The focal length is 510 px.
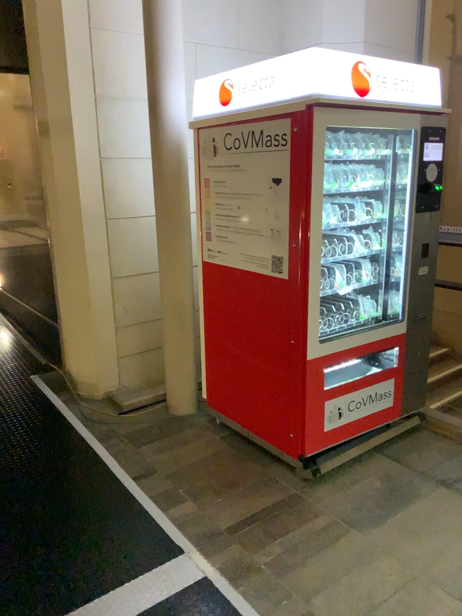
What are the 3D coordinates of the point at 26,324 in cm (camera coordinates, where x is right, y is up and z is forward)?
(-169, -20, 424)

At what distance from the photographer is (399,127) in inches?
103

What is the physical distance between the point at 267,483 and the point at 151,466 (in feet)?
2.09

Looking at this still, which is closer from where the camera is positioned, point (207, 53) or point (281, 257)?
point (281, 257)

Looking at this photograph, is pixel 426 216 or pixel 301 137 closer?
pixel 301 137

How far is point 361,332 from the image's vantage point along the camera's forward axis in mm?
2762

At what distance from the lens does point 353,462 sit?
9.13 ft

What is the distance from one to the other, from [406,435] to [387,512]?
30.6 inches

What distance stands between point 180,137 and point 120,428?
1.81m

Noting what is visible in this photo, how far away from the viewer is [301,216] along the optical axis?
2.32 m

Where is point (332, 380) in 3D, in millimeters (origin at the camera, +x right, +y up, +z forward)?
(553, -428, 2770)

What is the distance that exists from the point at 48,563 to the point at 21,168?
3.13 metres

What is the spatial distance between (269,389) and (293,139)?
4.25 ft

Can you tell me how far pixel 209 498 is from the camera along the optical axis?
251 centimetres

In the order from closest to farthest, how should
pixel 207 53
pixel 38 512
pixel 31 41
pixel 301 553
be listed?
pixel 301 553
pixel 38 512
pixel 31 41
pixel 207 53

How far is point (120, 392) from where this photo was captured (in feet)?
12.1

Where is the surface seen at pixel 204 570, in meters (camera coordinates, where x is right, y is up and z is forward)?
(-0.10, -1.06, 2.01)

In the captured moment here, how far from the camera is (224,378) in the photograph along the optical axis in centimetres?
309

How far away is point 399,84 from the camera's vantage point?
2557mm

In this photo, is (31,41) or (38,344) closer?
(31,41)

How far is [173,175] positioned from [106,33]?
42.6 inches

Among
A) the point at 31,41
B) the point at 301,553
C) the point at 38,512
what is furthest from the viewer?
the point at 31,41

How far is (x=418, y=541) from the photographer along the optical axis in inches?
86.0
